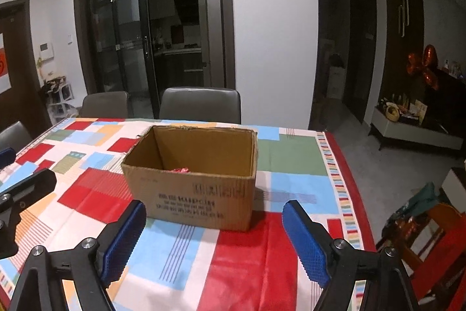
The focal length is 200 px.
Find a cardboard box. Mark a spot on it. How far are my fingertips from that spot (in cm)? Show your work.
Where the fingertips would meet: at (215, 200), depth ≈ 12.9 cm
Cardboard box: at (214, 195), depth ≈ 31.8 cm
Ahead = object depth − fingertip depth = 31.8 − 12.9 = 18.9 cm
Right of the fingertips ≈ -0.1 cm
Down from the fingertips ≈ 4.4 cm
Straight-line distance = √(ahead² + right² + down²) = √(18.9² + (-0.1)² + 4.4²) = 19.4 cm
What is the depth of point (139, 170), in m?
0.321
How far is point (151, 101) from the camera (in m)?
1.801
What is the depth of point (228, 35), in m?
1.270
